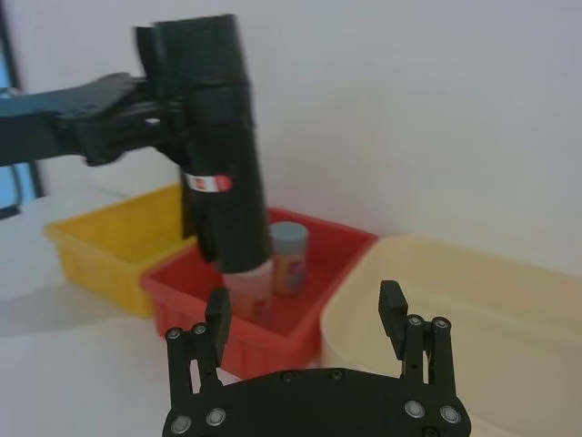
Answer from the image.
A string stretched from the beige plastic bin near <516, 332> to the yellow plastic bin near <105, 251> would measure 0.537 m.
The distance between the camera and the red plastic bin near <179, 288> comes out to 0.391 m.
